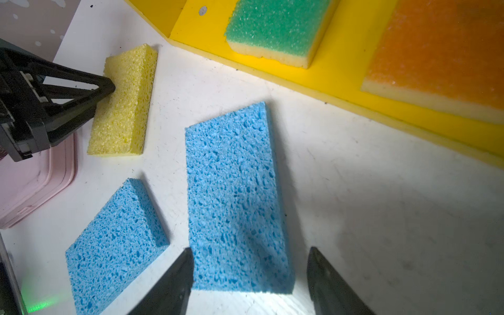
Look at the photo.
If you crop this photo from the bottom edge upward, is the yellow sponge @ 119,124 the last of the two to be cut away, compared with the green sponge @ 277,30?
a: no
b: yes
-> a
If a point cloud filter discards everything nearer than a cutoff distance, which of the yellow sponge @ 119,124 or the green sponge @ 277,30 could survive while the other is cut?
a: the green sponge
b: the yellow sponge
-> b
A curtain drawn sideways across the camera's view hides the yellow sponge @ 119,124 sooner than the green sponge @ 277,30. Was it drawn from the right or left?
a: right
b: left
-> b
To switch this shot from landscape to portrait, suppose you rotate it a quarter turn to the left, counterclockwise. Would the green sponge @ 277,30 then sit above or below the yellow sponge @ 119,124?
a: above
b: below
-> a
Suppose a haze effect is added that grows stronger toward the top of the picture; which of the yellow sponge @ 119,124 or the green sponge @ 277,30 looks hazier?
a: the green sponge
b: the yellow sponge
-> a
